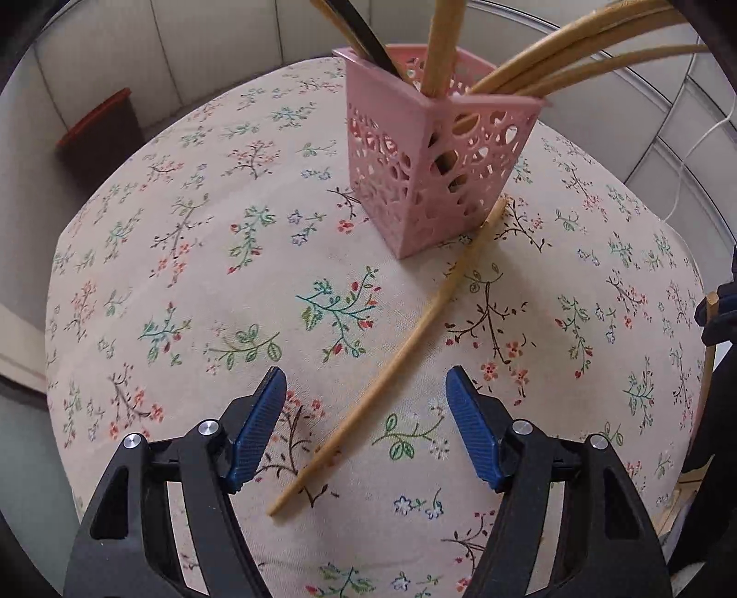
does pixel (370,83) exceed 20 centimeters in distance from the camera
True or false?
False
